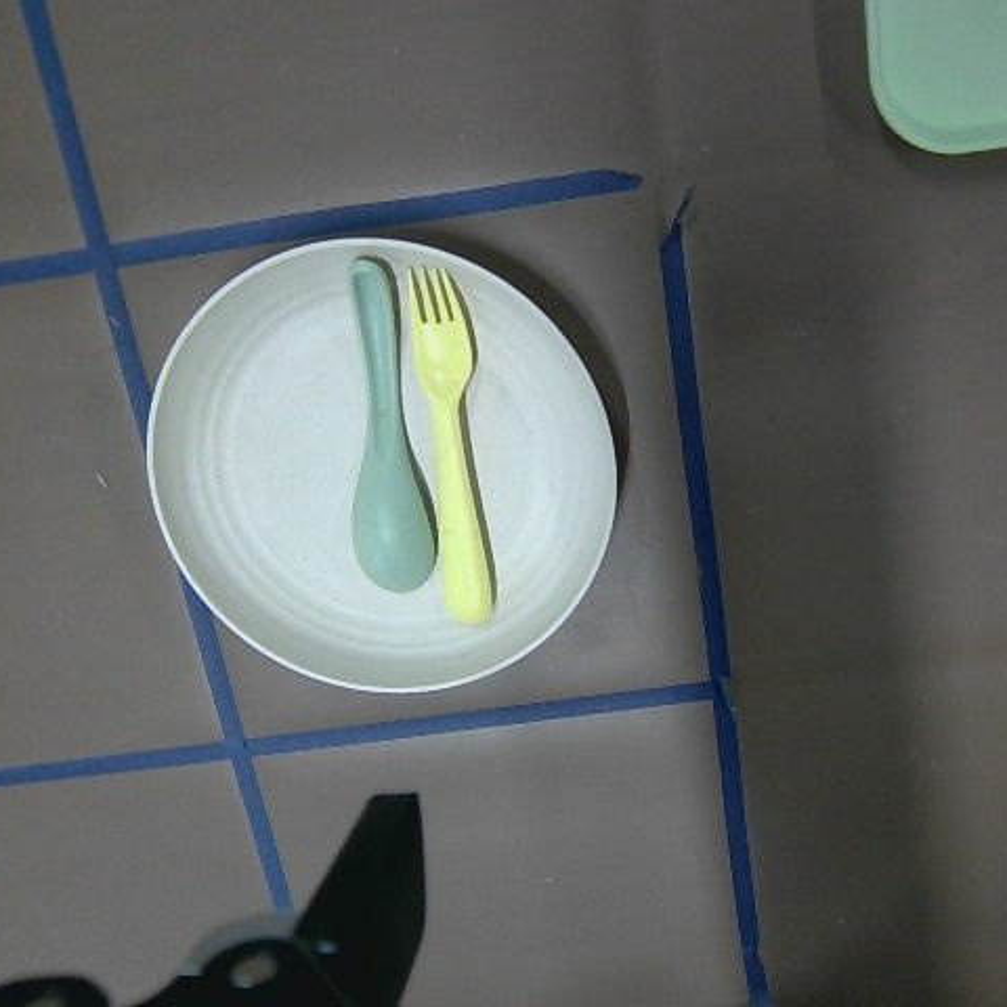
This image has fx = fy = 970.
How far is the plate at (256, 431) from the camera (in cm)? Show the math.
True span ≈ 20.1 cm
Opposite edges: (147, 465), (615, 465)
Span in the image = 615 - 147 = 468 px
Distance = focal length · true span / span in the image = 970 · 20.1 / 468 = 41.7 cm
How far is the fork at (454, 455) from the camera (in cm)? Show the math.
True span ≈ 15.9 cm
Opposite edges: (436, 269), (471, 624)
Span in the image = √((471 - 436)² + (624 - 269)²) = 357 px
Distance = focal length · true span / span in the image = 970 · 15.9 / 357 = 43.2 cm
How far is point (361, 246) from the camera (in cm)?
39.8
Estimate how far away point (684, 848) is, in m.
0.497
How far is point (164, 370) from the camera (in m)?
0.404
